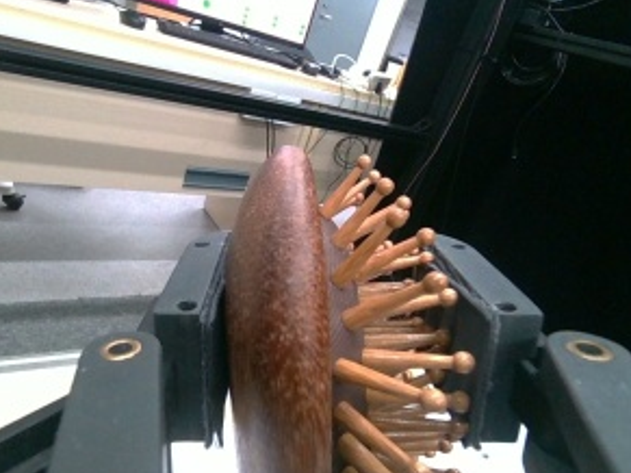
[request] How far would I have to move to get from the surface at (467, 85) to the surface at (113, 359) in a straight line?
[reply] 131.8cm.
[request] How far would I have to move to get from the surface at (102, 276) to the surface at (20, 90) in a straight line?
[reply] 60.0cm.
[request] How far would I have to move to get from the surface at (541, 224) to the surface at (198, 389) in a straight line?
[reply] 137.8cm.
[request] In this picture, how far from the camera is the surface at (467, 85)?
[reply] 124.8cm.
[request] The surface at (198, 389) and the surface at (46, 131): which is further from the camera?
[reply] The surface at (46, 131).
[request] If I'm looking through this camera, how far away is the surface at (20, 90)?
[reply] 102.1cm.
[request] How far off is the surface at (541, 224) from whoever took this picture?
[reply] 130.7cm.
